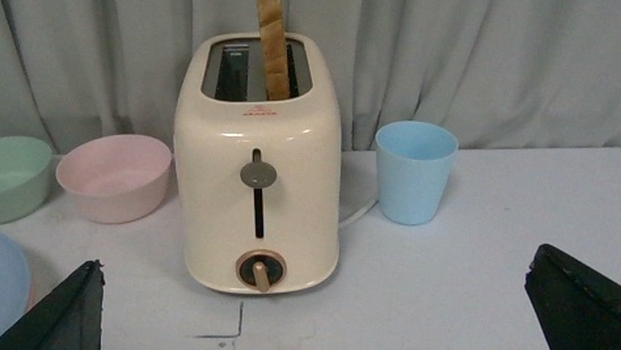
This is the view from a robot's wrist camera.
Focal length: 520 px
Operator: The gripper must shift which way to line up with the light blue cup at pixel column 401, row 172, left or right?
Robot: Confirmed: right.
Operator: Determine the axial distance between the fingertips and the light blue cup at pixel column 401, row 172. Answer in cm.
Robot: The light blue cup at pixel column 401, row 172: 32.5 cm.
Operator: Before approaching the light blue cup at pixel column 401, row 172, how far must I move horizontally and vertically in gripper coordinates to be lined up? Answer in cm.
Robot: It's 12.7 cm to the right and 18.9 cm down in the gripper's frame.
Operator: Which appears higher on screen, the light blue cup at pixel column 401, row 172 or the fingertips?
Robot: In the picture, the light blue cup at pixel column 401, row 172 appears higher than the fingertips.
